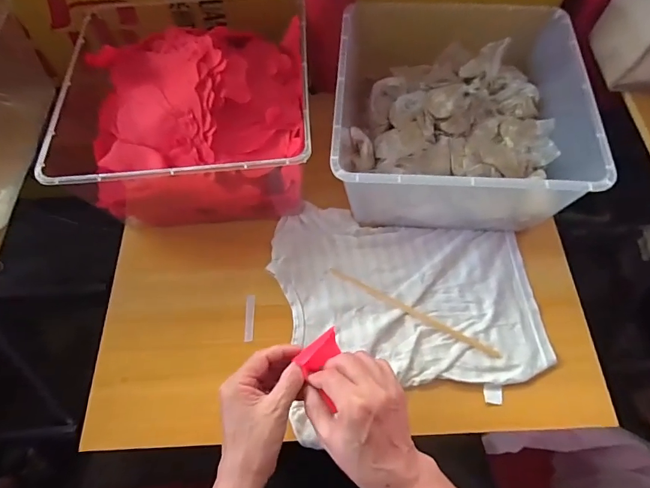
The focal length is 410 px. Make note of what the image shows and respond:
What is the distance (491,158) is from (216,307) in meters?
0.461

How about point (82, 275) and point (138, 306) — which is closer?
point (138, 306)

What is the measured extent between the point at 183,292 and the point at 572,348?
52.8 centimetres

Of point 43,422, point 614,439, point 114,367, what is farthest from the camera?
point 43,422

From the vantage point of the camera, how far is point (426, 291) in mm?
514

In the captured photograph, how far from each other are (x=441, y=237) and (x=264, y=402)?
32.3 cm

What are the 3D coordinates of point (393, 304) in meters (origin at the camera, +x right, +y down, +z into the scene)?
(0.087, 0.076, 0.507)

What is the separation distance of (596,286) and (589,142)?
2.633ft

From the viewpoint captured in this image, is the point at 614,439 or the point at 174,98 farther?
the point at 614,439

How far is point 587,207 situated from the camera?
1089 millimetres

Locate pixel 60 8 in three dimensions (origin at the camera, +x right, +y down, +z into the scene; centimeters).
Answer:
(-40.6, -36.3, 64.8)

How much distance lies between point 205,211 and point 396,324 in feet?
0.972

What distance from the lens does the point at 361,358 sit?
384 mm

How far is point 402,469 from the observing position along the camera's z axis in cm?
33.6

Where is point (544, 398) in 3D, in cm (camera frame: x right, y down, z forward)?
(25.3, 17.9, 45.9)

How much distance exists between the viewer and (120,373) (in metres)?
0.525

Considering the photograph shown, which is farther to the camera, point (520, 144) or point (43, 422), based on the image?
point (43, 422)

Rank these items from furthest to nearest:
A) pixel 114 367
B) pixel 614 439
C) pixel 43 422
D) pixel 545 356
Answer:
pixel 43 422, pixel 614 439, pixel 114 367, pixel 545 356

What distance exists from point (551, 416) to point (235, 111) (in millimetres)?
522

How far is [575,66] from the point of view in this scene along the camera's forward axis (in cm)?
49.8

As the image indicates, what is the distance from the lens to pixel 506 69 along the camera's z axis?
602mm

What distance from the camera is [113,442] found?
48.8 cm

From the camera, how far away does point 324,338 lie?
415mm
